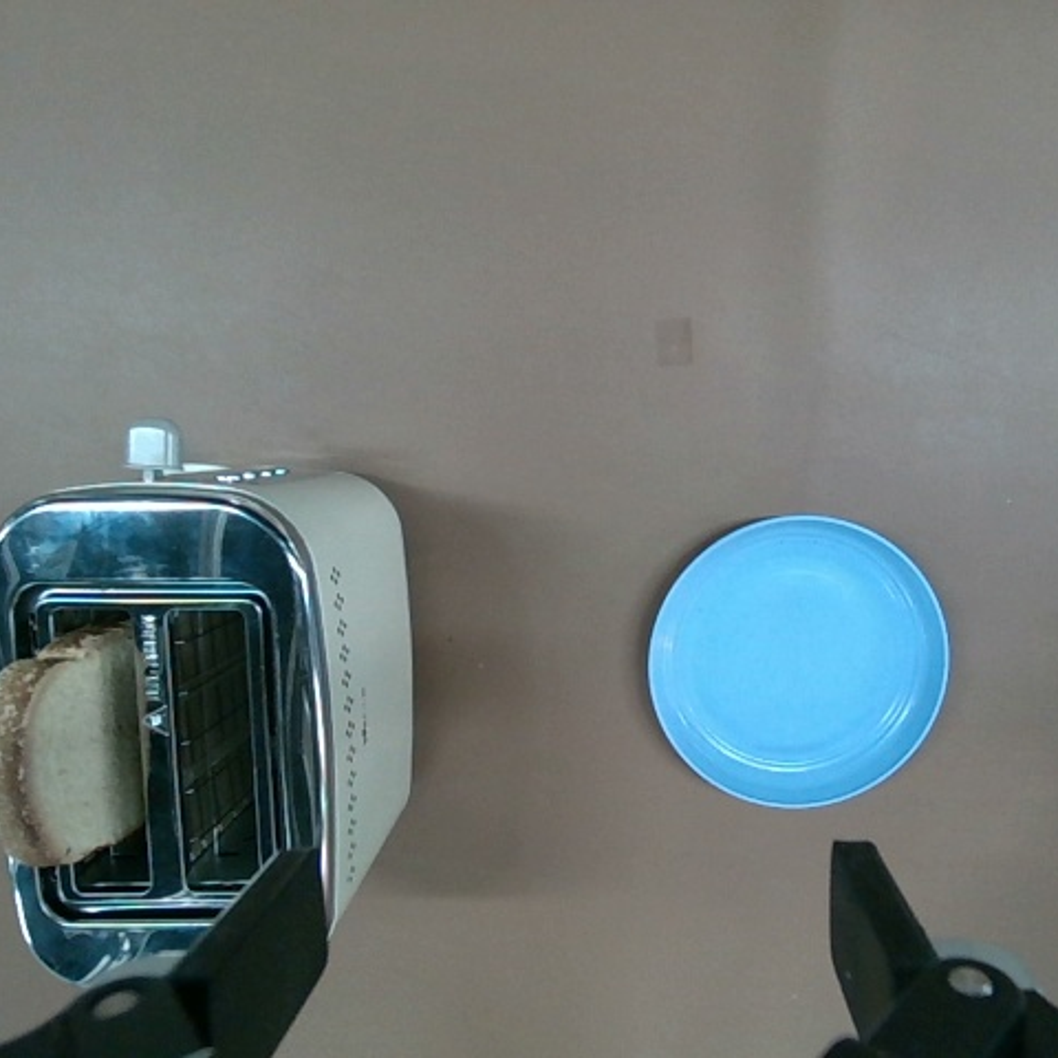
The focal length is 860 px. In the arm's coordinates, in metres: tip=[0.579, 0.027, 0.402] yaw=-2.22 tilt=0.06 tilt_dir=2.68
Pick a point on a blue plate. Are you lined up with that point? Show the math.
Blue plate: pixel (799, 640)
Going straight down, the gripper lands at: (615, 541)
Error right in the picture ≈ 0.122 m
Error up in the picture ≈ -0.070 m
Picture right, in the arm's axes = (cos(yaw), sin(yaw)) = (cos(-2.22), sin(-2.22)) = (-0.605, -0.797)
Picture up, in the arm's axes = (-sin(yaw), cos(yaw)) = (0.797, -0.605)
Move = error right · picture right + error up · picture up = 0.122 · (-0.605, -0.797) + (-0.070) · (0.797, -0.605) = (-0.130, -0.055) m
New position = tip + move = (0.579, 0.027) + (-0.130, -0.055) = (0.449, -0.028) m
Distance to move = √((-0.130)² + (-0.055)²) = 0.141 m
Lined up (within 0.02 m)? 0.141 ≥ 0.02, so no
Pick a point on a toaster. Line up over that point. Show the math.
Toaster: pixel (256, 583)
Going straight down, the gripper lands at: (615, 541)
Error right in the picture ≈ -0.159 m
Error up in the picture ≈ 0.012 m (as if seen from straight overhead; perspective puts the point's pixel below the landing spot)
Picture right, in the arm's axes = (cos(yaw), sin(yaw)) = (cos(-2.22), sin(-2.22)) = (-0.605, -0.797)
Picture up, in the arm's axes = (-sin(yaw), cos(yaw)) = (0.797, -0.605)
Move = error right · picture right + error up · picture up = -0.159 · (-0.605, -0.797) + 0.012 · (0.797, -0.605) = (0.106, 0.119) m
New position = tip + move = (0.579, 0.027) + (0.106, 0.119) = (0.685, 0.146) m
Distance to move = √(0.106² + 0.119²) = 0.159 m
Lined up before the move (within 0.02 m)? 0.159 ≥ 0.02, so no
